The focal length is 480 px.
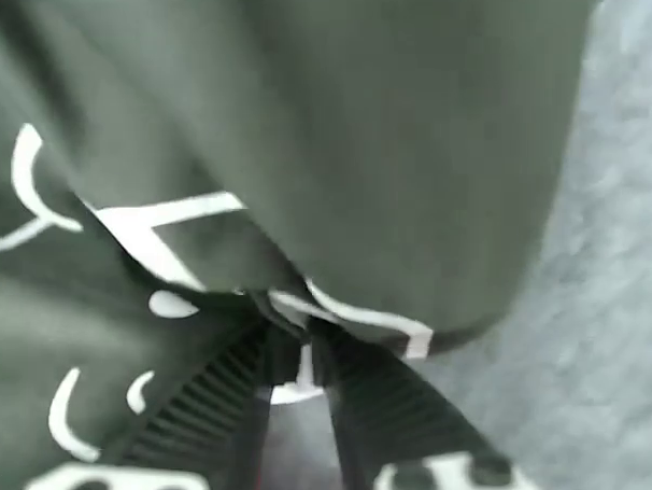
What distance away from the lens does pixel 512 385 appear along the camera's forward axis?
0.13 m

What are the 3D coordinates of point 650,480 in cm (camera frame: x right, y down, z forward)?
(9.0, 6.5, 13.4)

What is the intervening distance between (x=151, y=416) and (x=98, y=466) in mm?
14

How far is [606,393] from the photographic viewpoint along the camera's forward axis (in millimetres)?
131

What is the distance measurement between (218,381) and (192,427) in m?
0.01

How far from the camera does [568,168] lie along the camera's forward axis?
0.12m

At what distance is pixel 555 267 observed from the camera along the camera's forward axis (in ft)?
0.41

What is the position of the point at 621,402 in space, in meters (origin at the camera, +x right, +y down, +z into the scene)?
(0.080, 0.042, 0.131)

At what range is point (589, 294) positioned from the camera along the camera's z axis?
12.7cm

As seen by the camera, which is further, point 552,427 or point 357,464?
point 552,427

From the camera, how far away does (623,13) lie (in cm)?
11.7

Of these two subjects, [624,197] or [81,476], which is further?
[624,197]

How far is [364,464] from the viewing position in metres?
0.08

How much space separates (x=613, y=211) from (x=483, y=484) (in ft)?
0.27

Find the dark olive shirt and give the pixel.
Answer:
(309, 126)

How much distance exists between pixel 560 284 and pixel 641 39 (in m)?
0.06

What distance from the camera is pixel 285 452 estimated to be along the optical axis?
0.14 m
